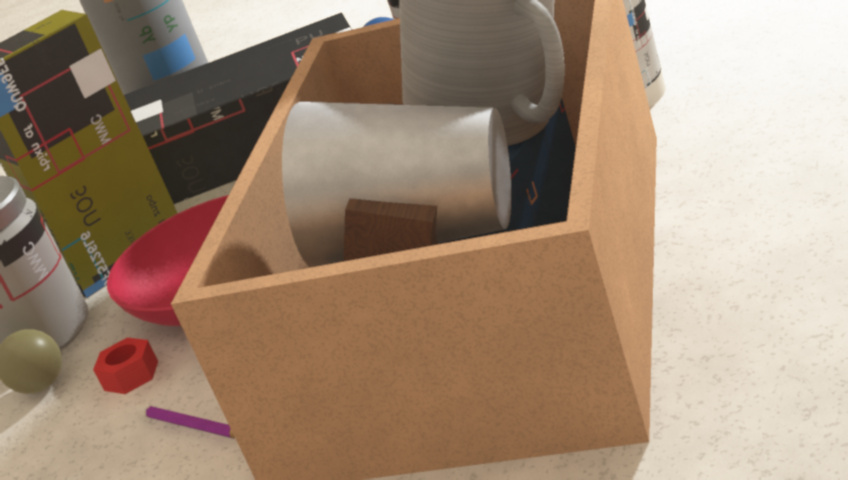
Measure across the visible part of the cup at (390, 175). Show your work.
Physical size ≈ 11.8 cm
Opposite edges: (283, 187), (508, 162)
Size in the image = √((508 − 283)² + (187 − 162)²) = 226 px
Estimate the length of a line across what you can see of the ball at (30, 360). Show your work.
Physical size ≈ 3.9 cm
Opposite edges: (30, 393), (31, 329)
Size in the image = √((31 − 30)² + (393 − 329)²) = 64 px
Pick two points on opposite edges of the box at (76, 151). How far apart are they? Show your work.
Physical size ≈ 8.9 cm
Opposite edges: (17, 179), (136, 125)
Size in the image = √((136 − 17)² + (179 − 125)²) = 131 px
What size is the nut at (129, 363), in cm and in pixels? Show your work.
Physical size ≈ 3.6 cm
Opposite edges: (99, 380), (153, 351)
Size in the image = √((153 − 99)² + (380 − 351)²) = 61 px
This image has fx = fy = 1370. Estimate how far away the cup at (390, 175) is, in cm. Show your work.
Depth = focal length × physical size ÷ size in the image = 1370 × 11.8 ÷ 226 = 71.5 cm
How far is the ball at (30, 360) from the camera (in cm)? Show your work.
Depth = focal length × physical size ÷ size in the image = 1370 × 3.9 ÷ 64 = 83.5 cm
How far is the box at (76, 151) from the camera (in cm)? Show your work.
Depth = focal length × physical size ÷ size in the image = 1370 × 8.9 ÷ 131 = 93.1 cm
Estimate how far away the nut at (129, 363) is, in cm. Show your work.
Depth = focal length × physical size ÷ size in the image = 1370 × 3.6 ÷ 61 = 80.9 cm
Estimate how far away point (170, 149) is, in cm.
101.0
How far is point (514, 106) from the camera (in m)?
0.75
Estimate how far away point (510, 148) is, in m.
0.77
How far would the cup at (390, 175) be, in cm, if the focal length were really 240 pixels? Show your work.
Depth = focal length × physical size ÷ size in the image = 240 × 11.8 ÷ 226 = 12.5 cm
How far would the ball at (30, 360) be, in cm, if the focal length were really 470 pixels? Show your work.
Depth = focal length × physical size ÷ size in the image = 470 × 3.9 ÷ 64 = 28.6 cm
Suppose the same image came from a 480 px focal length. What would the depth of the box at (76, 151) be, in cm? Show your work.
Depth = focal length × physical size ÷ size in the image = 480 × 8.9 ÷ 131 = 32.6 cm
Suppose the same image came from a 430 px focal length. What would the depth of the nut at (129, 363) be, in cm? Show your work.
Depth = focal length × physical size ÷ size in the image = 430 × 3.6 ÷ 61 = 25.4 cm
